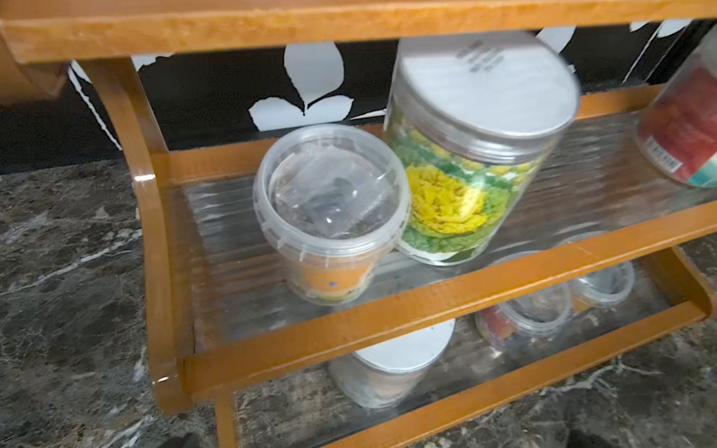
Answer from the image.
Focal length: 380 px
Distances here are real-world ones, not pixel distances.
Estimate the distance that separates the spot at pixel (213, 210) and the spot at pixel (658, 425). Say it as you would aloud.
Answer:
forty-two centimetres
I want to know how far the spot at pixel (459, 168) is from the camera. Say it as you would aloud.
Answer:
sixteen centimetres
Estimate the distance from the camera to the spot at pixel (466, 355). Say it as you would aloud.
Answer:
thirty-five centimetres
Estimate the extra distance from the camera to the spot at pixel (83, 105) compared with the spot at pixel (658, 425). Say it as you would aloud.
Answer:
ten centimetres
